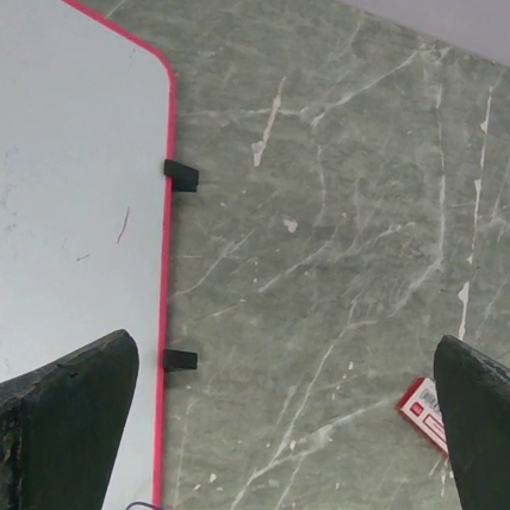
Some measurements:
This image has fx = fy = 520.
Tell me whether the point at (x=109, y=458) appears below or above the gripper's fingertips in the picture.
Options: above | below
below

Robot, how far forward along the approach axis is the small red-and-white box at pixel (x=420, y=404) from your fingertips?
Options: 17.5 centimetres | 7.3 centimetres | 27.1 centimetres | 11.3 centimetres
11.3 centimetres

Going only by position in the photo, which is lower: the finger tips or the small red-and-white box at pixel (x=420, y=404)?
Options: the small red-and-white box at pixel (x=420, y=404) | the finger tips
the small red-and-white box at pixel (x=420, y=404)

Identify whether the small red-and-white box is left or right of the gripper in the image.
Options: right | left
right

